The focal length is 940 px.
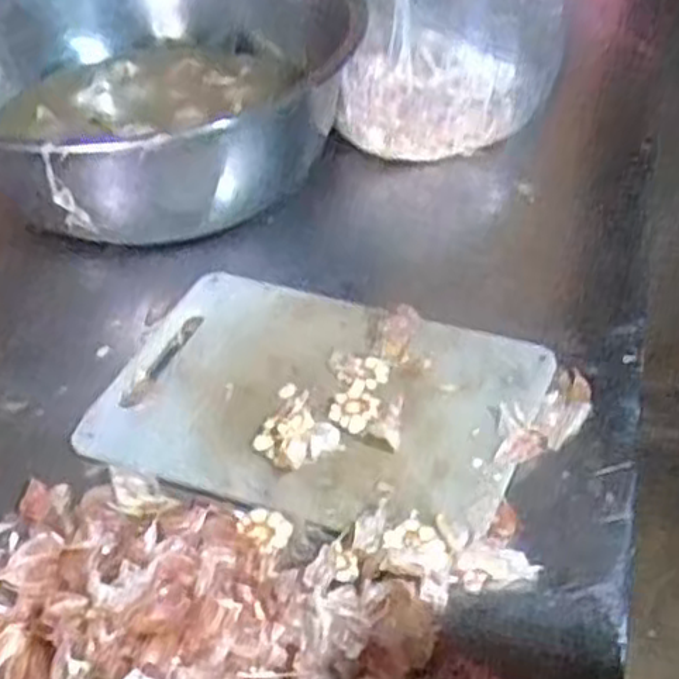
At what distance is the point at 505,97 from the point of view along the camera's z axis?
1.050 metres

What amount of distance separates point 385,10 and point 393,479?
525 mm

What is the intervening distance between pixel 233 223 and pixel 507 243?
28.3 centimetres

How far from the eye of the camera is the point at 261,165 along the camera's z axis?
35.83 inches

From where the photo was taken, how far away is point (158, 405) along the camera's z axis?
0.780 m

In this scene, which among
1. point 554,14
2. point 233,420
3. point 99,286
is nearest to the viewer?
point 233,420

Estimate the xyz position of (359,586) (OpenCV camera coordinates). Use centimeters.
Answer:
(1.4, 17.3, 64.4)

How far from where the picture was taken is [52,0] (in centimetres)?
103.1

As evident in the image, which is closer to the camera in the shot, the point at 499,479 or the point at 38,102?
the point at 499,479

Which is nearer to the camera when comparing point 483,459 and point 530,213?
point 483,459

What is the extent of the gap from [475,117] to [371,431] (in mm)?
453

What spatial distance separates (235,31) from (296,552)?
650 millimetres

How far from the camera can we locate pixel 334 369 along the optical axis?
0.795m

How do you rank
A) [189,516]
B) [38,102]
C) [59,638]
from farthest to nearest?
[38,102] → [189,516] → [59,638]

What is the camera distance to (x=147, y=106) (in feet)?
3.508

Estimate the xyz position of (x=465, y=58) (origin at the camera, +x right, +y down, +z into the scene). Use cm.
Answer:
(13.2, -28.7, 102.1)

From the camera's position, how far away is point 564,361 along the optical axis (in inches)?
31.42

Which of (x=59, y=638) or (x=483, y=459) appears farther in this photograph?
(x=483, y=459)

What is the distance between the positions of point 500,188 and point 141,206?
1.254 ft

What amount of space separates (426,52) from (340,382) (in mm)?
411

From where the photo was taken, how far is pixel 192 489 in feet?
2.374

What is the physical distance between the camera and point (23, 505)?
72.3 cm

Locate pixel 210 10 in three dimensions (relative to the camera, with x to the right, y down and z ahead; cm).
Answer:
(-13.8, -35.3, 110.0)
